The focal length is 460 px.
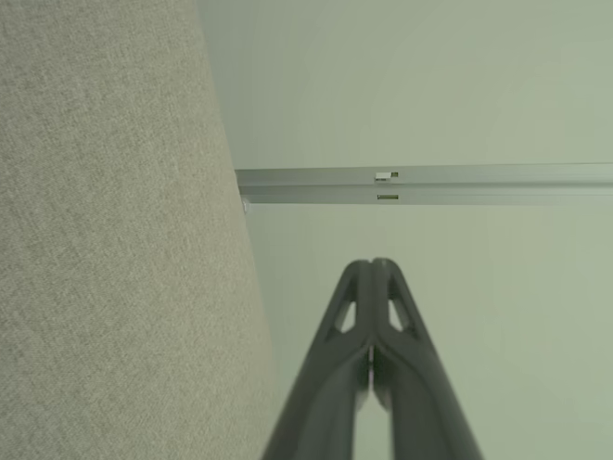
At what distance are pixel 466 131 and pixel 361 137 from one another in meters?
0.15

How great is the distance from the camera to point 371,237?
2.387 feet

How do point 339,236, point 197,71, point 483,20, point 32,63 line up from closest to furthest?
1. point 32,63
2. point 197,71
3. point 483,20
4. point 339,236

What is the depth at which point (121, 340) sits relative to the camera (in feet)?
0.82

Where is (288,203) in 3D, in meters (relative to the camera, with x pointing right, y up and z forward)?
(-0.026, 0.041, 0.737)

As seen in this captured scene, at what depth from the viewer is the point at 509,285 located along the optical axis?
2.338 feet

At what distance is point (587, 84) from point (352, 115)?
0.30 metres

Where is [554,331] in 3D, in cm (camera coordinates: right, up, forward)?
(43.1, -17.7, 73.9)

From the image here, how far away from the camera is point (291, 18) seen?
61.5 cm

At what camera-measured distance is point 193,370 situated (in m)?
0.32

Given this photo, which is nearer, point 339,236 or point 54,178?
point 54,178

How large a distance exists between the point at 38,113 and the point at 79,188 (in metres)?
0.04

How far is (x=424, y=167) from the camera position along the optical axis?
64.6 centimetres

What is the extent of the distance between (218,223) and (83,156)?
15.6cm

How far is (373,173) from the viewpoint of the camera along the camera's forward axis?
677mm

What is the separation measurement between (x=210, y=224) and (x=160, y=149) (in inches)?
3.19

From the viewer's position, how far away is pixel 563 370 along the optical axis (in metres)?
0.77

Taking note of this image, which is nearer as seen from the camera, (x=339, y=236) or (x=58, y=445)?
(x=58, y=445)

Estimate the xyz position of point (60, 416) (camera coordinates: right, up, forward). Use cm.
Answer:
(-10.9, -8.3, 20.7)

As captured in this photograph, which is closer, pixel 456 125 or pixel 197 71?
pixel 197 71

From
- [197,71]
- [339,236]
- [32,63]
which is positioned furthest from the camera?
[339,236]

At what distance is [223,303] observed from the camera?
1.256 ft

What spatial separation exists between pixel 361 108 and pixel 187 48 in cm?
34.0
